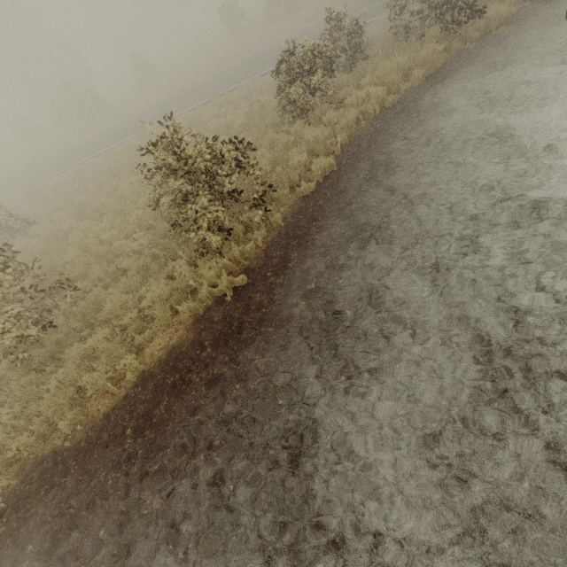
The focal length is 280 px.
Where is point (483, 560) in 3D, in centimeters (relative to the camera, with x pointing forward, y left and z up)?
(254, -179, -248)

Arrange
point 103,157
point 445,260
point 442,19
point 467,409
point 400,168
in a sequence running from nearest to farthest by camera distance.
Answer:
point 467,409
point 445,260
point 400,168
point 442,19
point 103,157

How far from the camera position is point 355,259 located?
519cm

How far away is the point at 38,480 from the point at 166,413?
2299 millimetres

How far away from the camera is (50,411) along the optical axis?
4934 millimetres

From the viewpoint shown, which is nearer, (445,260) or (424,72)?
(445,260)

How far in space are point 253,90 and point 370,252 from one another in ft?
40.1

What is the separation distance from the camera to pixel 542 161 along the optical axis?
5.23 meters

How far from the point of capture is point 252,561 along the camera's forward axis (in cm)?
304

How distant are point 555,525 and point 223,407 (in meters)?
3.74

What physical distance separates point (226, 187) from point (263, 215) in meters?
1.60

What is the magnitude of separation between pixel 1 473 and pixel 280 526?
5052mm

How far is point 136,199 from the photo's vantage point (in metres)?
9.54

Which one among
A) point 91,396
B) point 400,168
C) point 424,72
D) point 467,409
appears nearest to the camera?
point 467,409

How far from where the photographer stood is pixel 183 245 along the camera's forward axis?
22.9 feet

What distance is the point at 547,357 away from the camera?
3318mm

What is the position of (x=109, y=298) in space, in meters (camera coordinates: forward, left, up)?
(6.15, 3.78, -0.32)

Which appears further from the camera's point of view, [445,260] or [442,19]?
[442,19]

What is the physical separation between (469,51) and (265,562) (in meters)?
13.4

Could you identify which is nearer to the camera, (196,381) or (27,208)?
(196,381)

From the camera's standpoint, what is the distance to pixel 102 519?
3.81m

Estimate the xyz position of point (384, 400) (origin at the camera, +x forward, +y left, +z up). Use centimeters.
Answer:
(359, -127, -148)

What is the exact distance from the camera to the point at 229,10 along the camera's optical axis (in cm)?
2770
